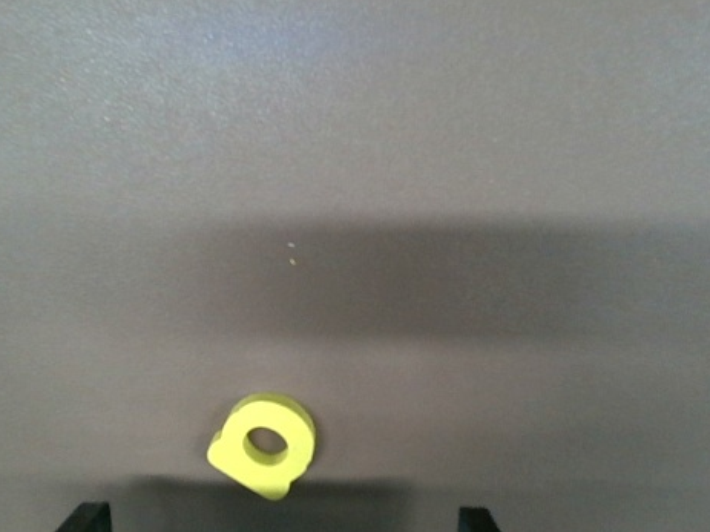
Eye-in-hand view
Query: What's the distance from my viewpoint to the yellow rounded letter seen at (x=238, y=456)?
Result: Around 5.9 inches
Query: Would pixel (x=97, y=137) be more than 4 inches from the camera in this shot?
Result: Yes
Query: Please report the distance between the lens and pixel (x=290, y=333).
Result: Around 6.0 inches
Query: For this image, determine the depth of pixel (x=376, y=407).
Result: Around 6.2 inches
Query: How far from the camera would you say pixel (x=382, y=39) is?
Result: Around 5.6 inches
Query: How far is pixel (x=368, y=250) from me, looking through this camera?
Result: Around 5.9 inches
